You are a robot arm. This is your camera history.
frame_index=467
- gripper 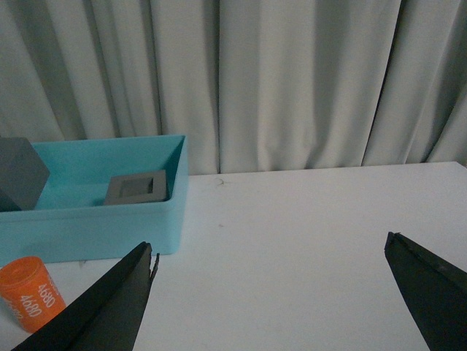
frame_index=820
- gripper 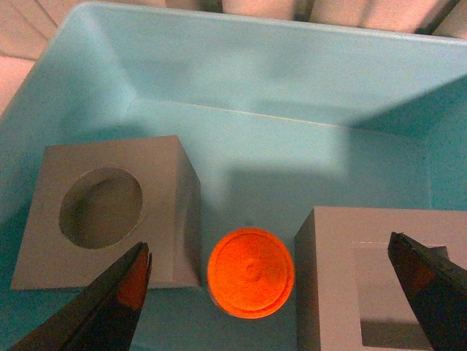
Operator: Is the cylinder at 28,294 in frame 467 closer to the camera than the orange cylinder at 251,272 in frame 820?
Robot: No.
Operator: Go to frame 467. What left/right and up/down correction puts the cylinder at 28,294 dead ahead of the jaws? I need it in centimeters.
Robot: 23.1 to the left; 19.4 down
